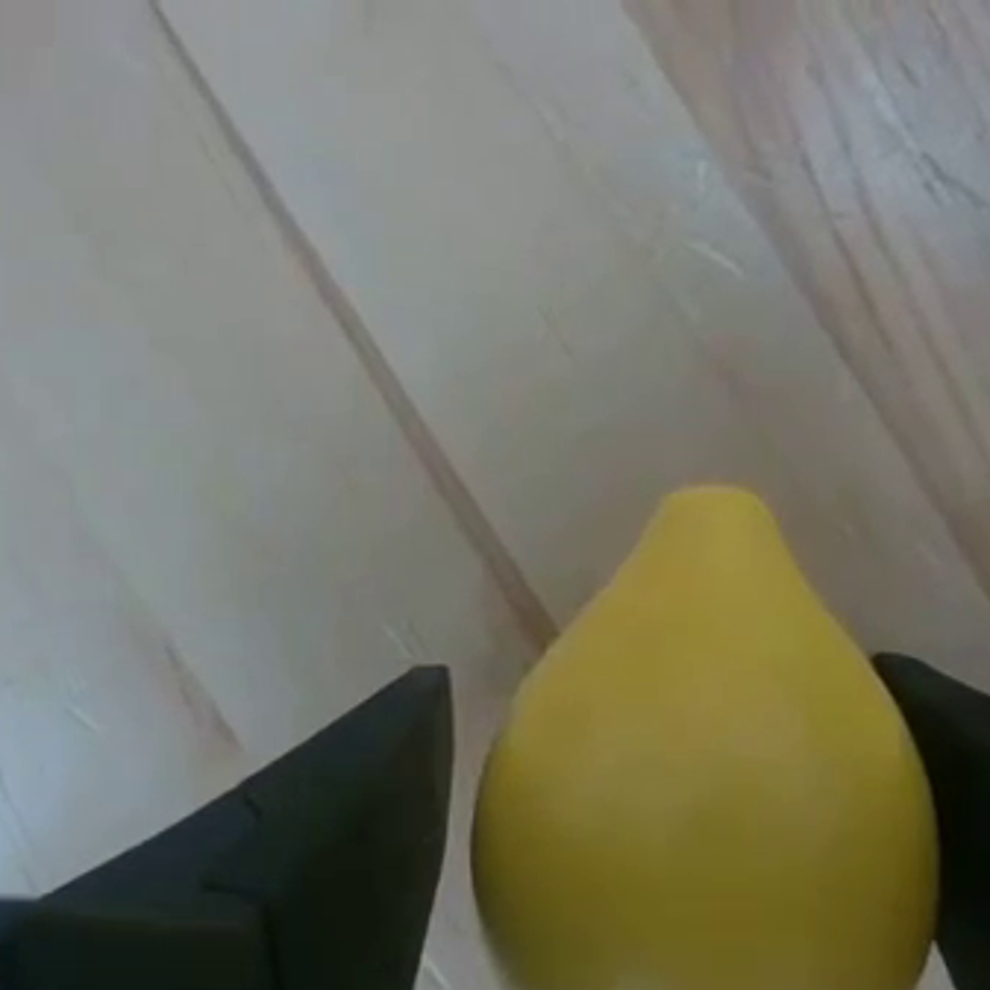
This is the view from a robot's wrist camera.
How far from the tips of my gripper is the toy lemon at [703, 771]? approx 3.1 cm
